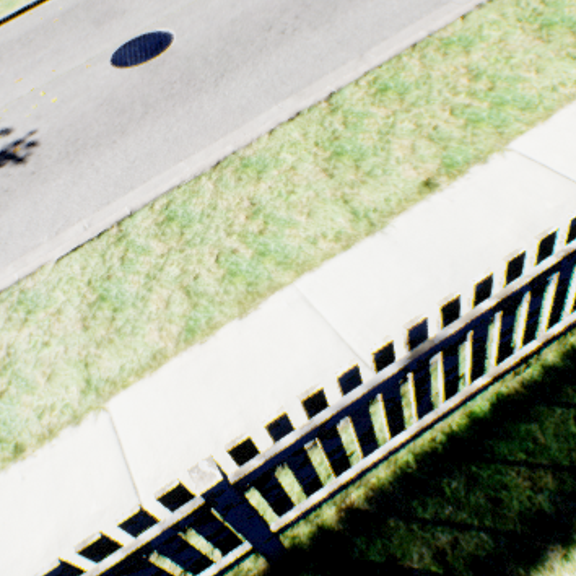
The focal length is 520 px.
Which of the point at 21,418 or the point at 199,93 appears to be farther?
the point at 199,93

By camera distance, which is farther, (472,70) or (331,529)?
(472,70)

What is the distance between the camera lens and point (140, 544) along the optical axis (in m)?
2.36

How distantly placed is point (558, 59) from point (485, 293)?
3.81 m

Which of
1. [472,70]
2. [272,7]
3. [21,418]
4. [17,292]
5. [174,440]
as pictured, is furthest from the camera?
[272,7]

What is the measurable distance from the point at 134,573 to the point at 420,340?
179 cm

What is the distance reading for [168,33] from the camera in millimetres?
8097

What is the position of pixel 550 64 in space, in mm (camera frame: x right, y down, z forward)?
(2497, -2192, 5281)

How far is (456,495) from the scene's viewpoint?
3.31 metres

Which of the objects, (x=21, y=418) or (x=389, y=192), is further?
(x=389, y=192)

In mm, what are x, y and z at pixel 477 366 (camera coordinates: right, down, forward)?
(1061, 435, 3260)

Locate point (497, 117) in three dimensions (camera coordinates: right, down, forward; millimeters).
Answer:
(1880, -1587, 4990)

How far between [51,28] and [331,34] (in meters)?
6.42

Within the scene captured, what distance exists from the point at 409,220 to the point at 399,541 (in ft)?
7.84

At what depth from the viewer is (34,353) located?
445cm

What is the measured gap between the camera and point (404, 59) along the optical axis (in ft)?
19.3

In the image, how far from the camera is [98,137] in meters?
6.64

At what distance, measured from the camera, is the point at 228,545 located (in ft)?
9.81

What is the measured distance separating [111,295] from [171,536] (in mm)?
2702

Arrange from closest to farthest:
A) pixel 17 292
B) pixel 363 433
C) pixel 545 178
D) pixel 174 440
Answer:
pixel 363 433, pixel 174 440, pixel 545 178, pixel 17 292

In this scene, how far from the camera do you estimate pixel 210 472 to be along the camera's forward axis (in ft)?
7.49

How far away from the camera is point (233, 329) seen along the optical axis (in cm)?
419

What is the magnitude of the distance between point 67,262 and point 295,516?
11.1 ft
